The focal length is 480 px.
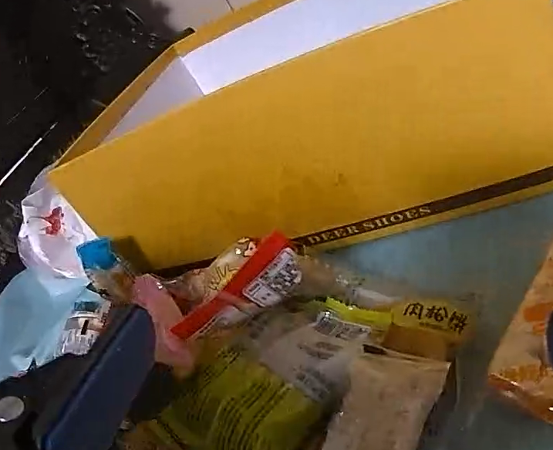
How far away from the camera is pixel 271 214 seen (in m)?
0.275

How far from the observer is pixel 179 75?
46.6cm

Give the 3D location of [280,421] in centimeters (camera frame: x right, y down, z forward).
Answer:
(-0.1, 7.5, 17.2)

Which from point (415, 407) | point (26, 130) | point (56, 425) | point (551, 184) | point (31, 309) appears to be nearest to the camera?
point (56, 425)

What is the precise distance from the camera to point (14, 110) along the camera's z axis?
526 mm

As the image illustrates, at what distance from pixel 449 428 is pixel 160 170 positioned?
0.204 meters

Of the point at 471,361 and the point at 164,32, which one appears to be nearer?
the point at 471,361

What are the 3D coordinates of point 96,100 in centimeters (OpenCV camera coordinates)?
(-26.1, -16.8, 62.7)

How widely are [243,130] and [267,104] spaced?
2.1 centimetres

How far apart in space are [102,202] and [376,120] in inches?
7.62

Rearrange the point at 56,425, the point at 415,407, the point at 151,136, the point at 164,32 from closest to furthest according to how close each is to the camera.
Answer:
the point at 56,425
the point at 415,407
the point at 151,136
the point at 164,32

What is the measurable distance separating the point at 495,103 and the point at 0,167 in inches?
21.06

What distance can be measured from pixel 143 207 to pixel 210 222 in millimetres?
46

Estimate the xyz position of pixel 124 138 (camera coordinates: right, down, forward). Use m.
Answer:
(-0.089, -0.048, 0.262)

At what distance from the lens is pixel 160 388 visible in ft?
0.629

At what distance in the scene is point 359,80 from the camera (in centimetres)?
20.4

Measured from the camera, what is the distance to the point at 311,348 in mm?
192

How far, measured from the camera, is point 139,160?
27.1 cm

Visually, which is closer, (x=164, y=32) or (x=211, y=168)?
(x=211, y=168)

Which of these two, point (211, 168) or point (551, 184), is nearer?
point (551, 184)

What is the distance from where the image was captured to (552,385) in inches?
5.19

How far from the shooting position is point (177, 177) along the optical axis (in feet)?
0.895

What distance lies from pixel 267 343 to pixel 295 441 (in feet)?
0.153
